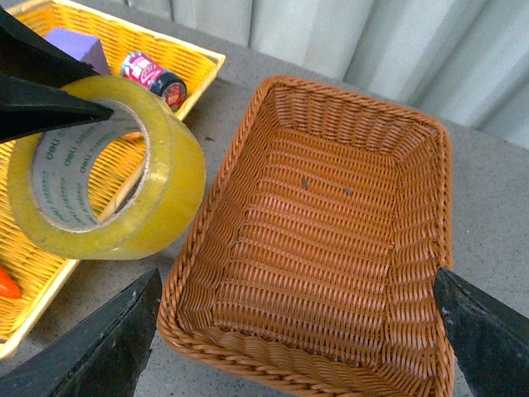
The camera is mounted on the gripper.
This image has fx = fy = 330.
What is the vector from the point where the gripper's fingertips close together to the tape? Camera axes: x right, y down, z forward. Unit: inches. (-5.6, -1.8, 4.1)
